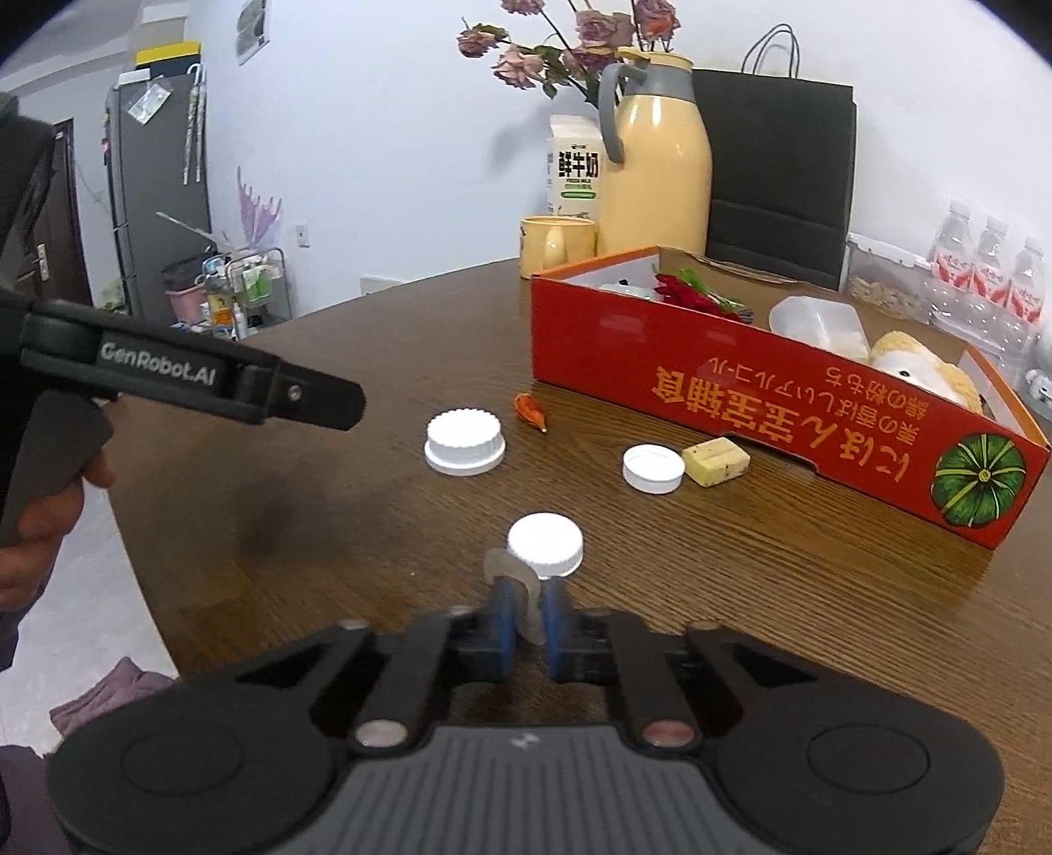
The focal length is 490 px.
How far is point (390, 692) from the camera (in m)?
0.066
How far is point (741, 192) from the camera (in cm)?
52.8
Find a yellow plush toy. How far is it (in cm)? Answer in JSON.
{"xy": [896, 354], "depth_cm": 23.4}
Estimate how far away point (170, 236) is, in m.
1.849
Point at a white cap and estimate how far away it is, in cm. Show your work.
Position in the image: (465, 440)
Opposite edges: (426, 442), (504, 442)
Span in pixels = 504 − 426 = 78 px
Actual span ≈ 3.9 cm
Distance = focal length × actual span / span in pixels = 490 × 3.9 / 78 = 24.5 cm
